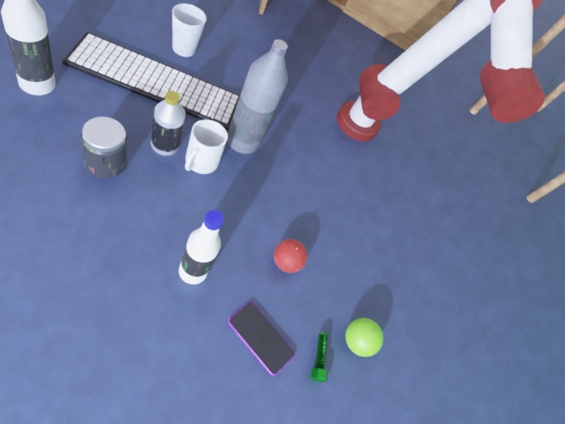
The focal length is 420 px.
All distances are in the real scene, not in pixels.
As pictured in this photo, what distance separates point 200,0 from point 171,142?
63.9 cm

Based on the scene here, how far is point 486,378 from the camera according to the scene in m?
0.99

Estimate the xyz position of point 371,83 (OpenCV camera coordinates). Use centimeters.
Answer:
(24.1, -34.9, 113.9)

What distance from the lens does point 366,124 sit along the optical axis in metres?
1.23

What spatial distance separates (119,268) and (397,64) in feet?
2.74

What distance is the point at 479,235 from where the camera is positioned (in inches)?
48.27

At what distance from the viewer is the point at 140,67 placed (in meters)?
1.09

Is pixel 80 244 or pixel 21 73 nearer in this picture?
pixel 80 244

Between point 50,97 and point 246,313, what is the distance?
0.68m

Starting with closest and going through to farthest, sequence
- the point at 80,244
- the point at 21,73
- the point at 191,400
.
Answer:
1. the point at 191,400
2. the point at 80,244
3. the point at 21,73

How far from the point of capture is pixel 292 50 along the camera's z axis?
1370 mm

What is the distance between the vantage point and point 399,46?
1.60 m

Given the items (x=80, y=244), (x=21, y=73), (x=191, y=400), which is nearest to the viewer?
(x=191, y=400)

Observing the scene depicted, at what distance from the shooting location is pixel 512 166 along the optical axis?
145.3 centimetres

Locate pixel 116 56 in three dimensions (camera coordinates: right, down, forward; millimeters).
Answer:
(-431, -404, 1087)

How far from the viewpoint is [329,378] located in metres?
0.86

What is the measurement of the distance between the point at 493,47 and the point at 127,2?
3.277ft

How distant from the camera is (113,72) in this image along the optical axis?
105.7 centimetres

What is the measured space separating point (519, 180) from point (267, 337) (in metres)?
1.07

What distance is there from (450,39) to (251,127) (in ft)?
1.69

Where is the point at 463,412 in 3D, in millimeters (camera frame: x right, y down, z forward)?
(401, 443, 927)

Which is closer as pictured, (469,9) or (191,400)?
(191,400)
